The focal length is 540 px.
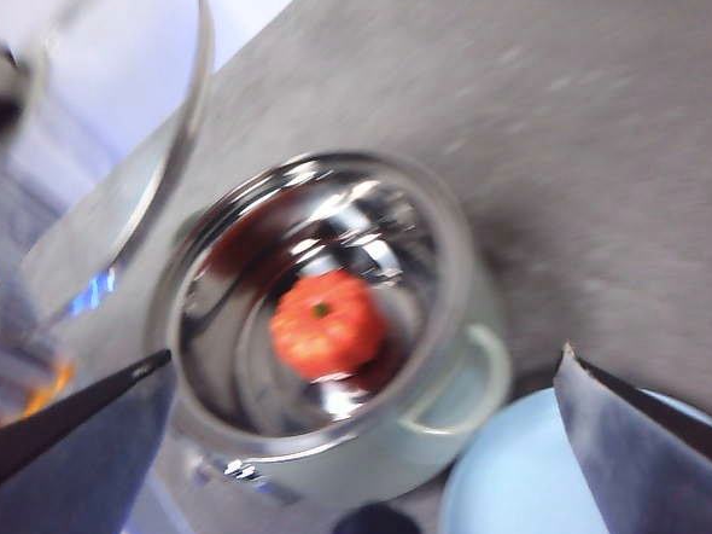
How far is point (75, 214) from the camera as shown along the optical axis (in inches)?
32.48

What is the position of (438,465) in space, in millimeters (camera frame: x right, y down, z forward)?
(55, 132, 363)

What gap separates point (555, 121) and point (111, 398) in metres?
0.51

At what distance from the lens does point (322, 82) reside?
71.2cm

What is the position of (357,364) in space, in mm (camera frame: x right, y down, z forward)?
(1, 70, 391)

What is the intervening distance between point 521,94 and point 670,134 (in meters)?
0.15

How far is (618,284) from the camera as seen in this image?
0.42 m

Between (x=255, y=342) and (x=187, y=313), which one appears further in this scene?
(x=255, y=342)

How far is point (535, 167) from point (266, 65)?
0.46 meters

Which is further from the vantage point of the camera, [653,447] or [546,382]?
[546,382]

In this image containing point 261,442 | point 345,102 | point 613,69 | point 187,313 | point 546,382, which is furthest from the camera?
point 345,102

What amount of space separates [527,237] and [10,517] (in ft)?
1.46

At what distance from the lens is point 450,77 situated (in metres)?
0.62

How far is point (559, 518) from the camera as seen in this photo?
1.151ft

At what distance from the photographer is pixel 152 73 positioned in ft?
2.78

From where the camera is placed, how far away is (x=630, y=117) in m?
0.49

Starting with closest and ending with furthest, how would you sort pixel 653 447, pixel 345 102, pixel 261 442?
1. pixel 653 447
2. pixel 261 442
3. pixel 345 102

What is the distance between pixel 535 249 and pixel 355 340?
188 mm

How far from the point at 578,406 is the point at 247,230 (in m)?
0.36

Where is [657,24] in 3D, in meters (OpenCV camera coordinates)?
(0.303, -0.244, 0.540)

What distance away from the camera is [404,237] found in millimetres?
418

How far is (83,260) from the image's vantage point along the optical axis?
74.4cm

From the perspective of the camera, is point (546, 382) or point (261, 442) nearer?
point (261, 442)
